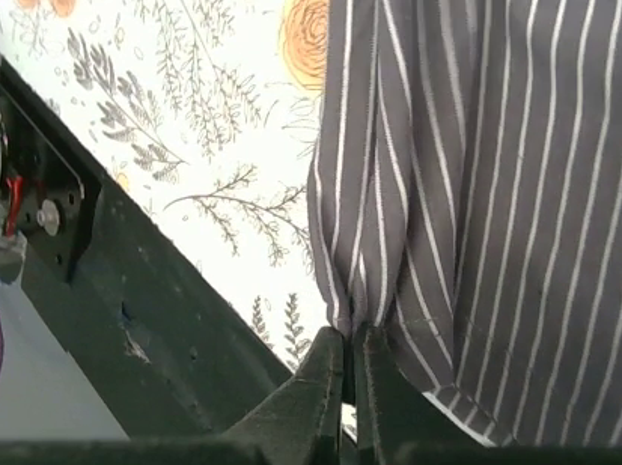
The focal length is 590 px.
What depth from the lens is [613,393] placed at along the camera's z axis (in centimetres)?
14.5

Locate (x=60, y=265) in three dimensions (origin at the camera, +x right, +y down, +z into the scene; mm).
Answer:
(-138, 19, 338)

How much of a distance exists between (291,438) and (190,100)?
194mm

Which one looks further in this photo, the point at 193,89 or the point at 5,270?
the point at 5,270

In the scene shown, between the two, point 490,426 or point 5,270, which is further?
point 5,270

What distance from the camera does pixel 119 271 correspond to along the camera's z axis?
1.007ft

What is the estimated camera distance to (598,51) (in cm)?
13.6

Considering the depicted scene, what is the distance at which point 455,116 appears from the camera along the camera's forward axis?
150 mm

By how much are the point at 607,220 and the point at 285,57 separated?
0.121m

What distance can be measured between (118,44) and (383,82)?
0.177 m

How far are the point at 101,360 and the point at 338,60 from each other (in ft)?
0.800

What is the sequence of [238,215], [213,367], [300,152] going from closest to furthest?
[300,152] → [238,215] → [213,367]

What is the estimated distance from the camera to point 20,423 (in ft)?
1.383

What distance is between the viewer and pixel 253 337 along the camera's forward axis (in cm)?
23.9

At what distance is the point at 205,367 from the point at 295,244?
3.33 inches

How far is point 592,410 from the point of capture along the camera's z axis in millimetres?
149

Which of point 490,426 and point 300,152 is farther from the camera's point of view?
point 300,152

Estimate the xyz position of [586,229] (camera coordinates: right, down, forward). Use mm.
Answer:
(69, -1, 144)

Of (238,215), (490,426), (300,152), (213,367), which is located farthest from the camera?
(213,367)

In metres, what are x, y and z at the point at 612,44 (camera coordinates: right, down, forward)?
(0.070, -0.044, 0.134)

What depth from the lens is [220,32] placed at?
230 mm

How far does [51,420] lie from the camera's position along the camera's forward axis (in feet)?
1.259

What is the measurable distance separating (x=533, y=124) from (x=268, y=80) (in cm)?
10.2
